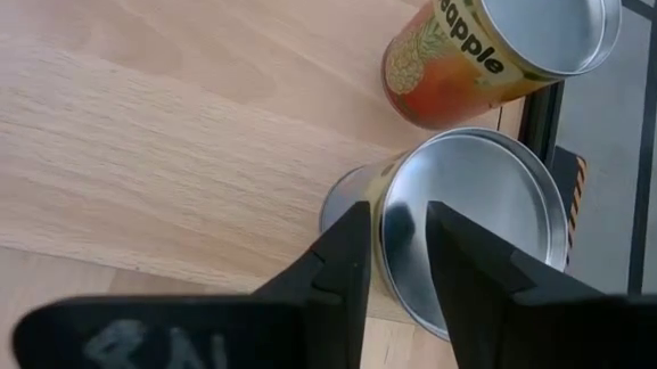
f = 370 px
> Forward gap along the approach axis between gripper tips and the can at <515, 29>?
About 0.051 metres.
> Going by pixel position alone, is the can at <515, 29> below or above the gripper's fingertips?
Above.
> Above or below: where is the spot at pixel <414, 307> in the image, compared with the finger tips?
Below.
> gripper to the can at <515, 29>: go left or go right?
Right.
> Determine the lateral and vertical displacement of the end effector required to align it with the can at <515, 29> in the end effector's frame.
Right by 0.045 metres, up by 0.054 metres.
